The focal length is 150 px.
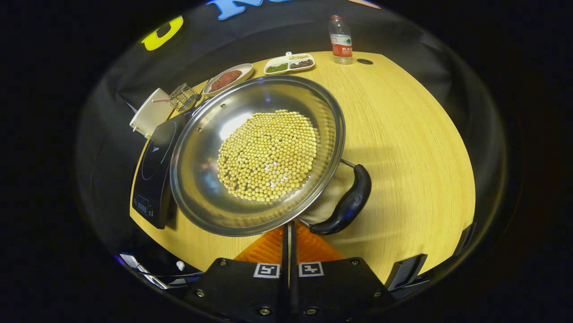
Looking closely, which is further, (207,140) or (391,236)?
(207,140)

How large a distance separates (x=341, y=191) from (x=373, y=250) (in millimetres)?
114

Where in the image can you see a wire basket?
(184, 97)

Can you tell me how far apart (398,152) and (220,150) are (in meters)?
0.307

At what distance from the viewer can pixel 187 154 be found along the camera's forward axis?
0.211 metres

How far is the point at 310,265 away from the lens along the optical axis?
2.53 inches

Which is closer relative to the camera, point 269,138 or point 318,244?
point 318,244

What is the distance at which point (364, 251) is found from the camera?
146mm

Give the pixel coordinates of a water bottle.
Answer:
(340, 33)

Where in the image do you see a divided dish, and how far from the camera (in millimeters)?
(288, 63), 353 millimeters

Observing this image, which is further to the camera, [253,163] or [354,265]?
[253,163]

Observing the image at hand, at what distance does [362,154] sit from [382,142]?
0.047m

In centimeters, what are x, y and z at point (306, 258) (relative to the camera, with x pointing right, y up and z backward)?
(1.3, -7.4, -8.0)

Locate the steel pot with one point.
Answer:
(201, 188)

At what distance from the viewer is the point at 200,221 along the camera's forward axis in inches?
5.31

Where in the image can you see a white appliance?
[150,113]

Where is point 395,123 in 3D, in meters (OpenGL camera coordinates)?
(0.207, 0.090, -0.208)

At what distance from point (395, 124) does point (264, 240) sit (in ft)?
0.967

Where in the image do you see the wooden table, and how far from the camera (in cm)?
[402, 134], 19.6 cm

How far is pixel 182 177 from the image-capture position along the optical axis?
0.188 metres

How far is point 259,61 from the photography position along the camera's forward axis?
17.77 inches

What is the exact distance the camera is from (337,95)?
27.1 cm

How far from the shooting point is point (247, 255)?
0.270 ft
